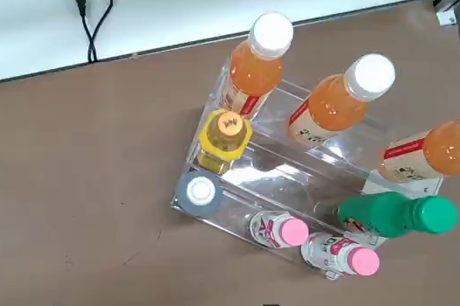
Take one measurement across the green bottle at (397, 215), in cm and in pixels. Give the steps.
Actual size: about 5.7 cm
Edges: (397, 193), (397, 235)
Size in the image = 235 - 193 = 42 px
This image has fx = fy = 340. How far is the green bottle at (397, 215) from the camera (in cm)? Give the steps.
Depth = focal length * actual size / size in the image = 340 * 5.7 / 42 = 46.1 cm
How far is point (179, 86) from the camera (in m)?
0.707
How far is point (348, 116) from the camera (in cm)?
36.2
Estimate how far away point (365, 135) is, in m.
0.495
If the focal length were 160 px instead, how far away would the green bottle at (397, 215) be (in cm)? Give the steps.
Depth = focal length * actual size / size in the image = 160 * 5.7 / 42 = 21.7 cm
